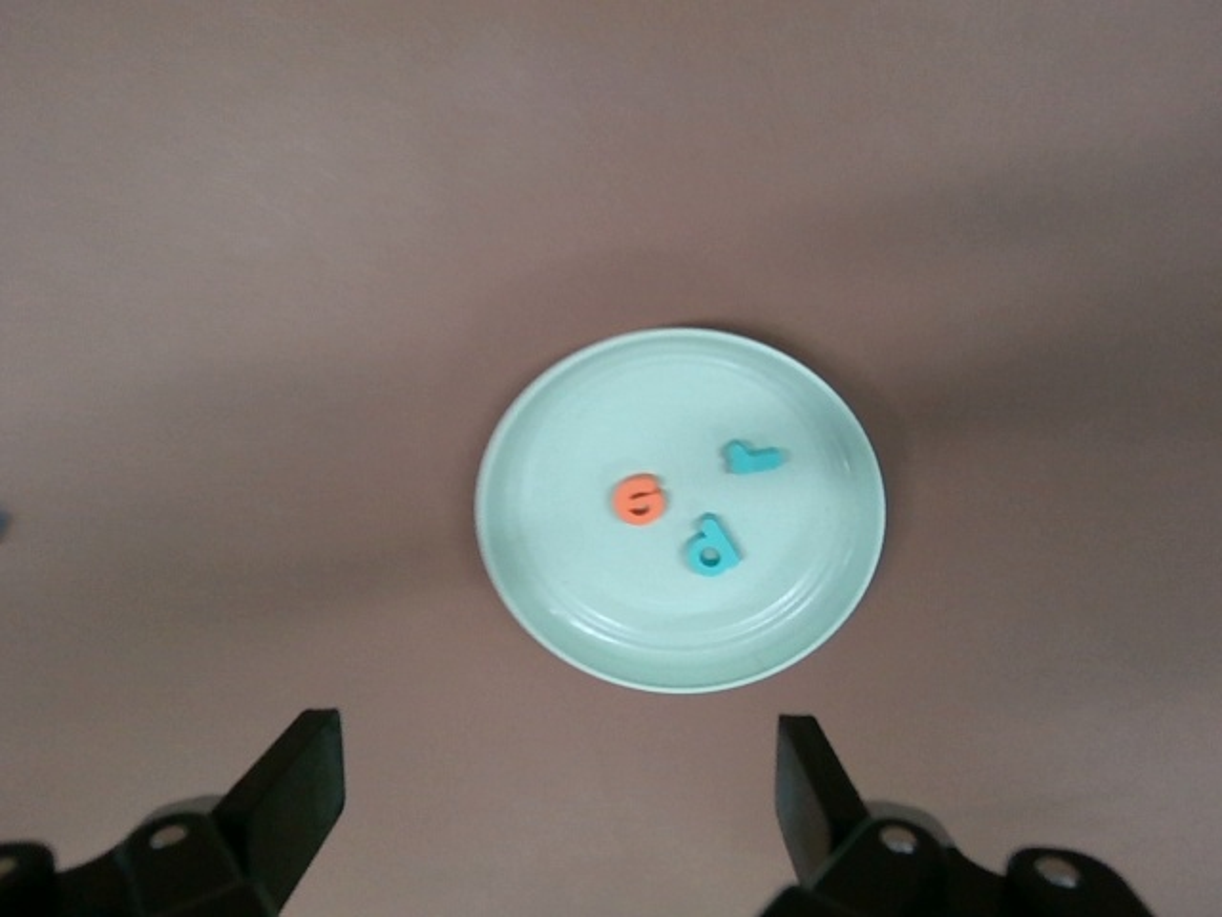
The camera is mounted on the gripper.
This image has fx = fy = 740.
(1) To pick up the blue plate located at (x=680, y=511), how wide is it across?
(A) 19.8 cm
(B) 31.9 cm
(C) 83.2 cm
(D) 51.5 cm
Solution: A
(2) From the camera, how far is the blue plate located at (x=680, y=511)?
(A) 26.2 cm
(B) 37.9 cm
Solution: B
